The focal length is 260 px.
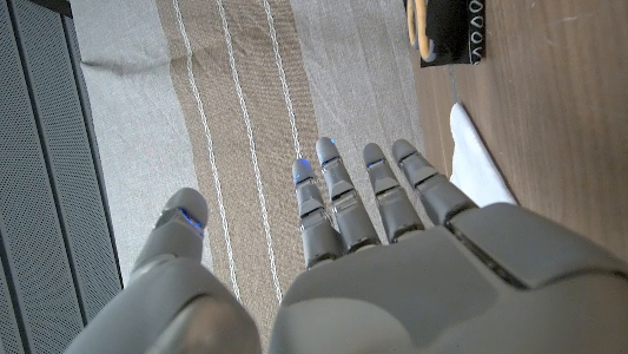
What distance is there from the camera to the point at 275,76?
22.86 inches

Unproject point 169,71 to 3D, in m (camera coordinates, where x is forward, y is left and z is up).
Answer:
(0.639, 0.336, 0.226)

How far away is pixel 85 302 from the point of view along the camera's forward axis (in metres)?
1.168

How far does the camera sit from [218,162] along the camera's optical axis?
0.618 metres

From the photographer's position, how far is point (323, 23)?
56.4 cm

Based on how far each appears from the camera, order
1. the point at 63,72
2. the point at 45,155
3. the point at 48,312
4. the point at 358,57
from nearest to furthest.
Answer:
the point at 358,57 < the point at 48,312 < the point at 45,155 < the point at 63,72

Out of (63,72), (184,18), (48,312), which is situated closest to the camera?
(184,18)

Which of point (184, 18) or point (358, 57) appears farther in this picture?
point (184, 18)

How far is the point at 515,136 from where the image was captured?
0.174 m

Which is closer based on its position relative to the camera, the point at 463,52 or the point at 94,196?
the point at 463,52

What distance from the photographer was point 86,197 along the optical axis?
1277 millimetres

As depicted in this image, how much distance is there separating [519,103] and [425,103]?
30.3 centimetres

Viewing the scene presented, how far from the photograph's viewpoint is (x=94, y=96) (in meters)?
0.696

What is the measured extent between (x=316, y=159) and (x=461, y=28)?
0.383 metres

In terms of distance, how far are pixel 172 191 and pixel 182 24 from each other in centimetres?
36.2

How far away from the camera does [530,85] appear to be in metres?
0.148

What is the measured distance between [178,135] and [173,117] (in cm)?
4.0

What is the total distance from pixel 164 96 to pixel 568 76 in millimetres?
718

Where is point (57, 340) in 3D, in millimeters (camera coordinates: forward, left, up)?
(1066, 982, -577)

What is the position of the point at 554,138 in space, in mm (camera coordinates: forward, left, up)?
(134, -130, 19)

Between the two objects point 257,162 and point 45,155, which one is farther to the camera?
point 45,155

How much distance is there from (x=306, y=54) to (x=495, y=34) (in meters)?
0.438

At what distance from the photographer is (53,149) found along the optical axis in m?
1.216
